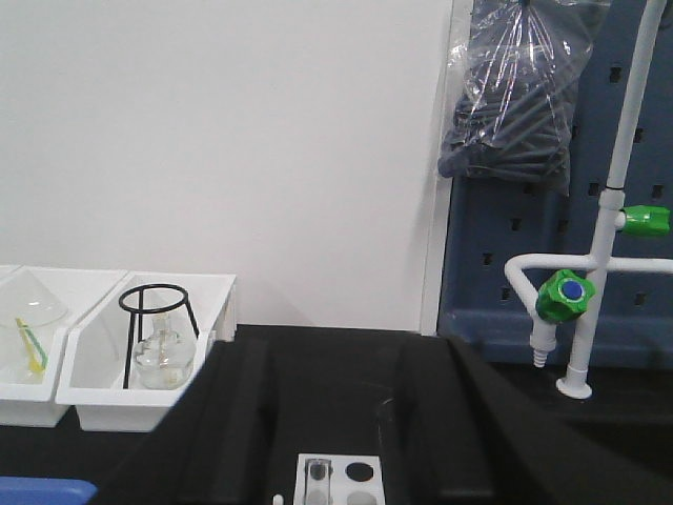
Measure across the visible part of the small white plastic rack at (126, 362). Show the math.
Actual span ~ 24.7 cm
Edge pixels: (78, 417), (206, 275)
Span in pixels = sqrt((206 - 78)**2 + (417 - 275)**2) = 191 px
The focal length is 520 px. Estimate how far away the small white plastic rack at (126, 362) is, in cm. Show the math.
Distance = focal length * actual span / span in pixels = 520 * 24.7 / 191 = 67.2 cm
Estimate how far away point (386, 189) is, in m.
0.783
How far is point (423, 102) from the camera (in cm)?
74.3
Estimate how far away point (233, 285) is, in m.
0.746
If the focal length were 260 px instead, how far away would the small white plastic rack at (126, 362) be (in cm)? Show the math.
Distance = focal length * actual span / span in pixels = 260 * 24.7 / 191 = 33.6 cm
